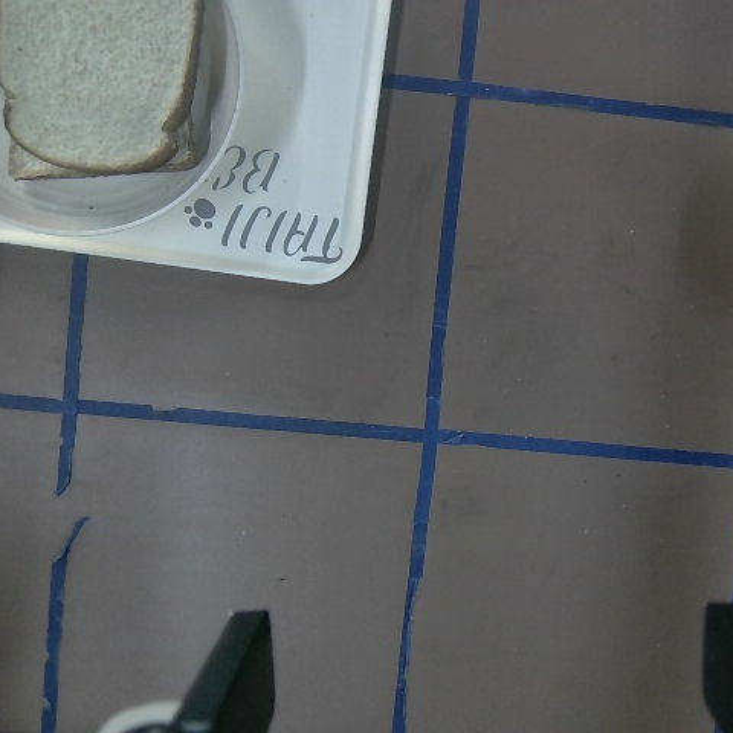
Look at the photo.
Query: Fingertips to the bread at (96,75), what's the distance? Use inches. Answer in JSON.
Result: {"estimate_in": 15.4}
